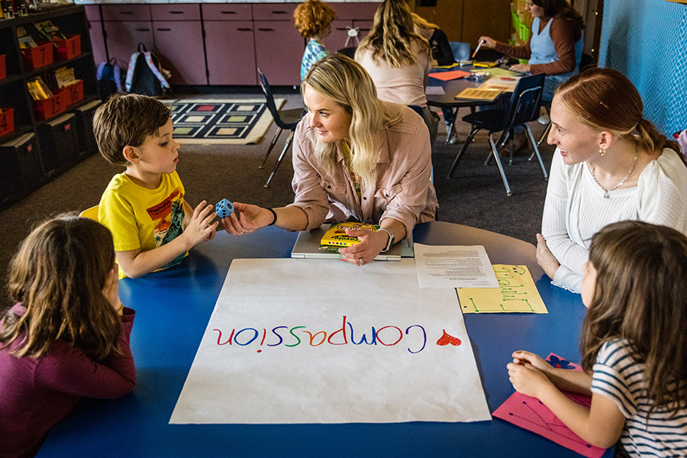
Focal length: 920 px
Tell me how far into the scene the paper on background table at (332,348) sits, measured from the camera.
2.1 m
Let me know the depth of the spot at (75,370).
1.9 m
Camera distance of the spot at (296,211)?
2.7 m
